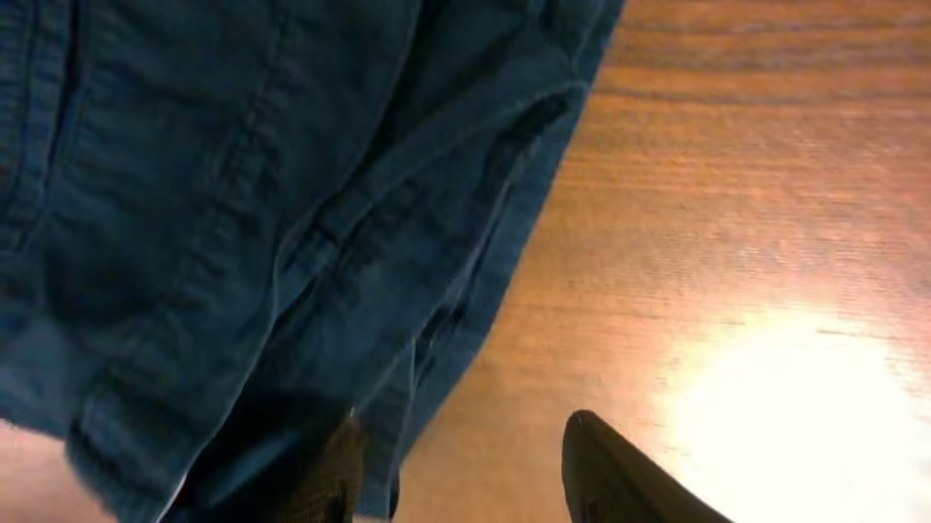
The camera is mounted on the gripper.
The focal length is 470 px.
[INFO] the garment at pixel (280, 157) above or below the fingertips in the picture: Above.
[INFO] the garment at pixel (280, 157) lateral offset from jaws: 0.07 m to the left.
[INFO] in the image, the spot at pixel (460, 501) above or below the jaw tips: Below.
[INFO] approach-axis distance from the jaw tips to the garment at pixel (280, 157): 0.10 m.
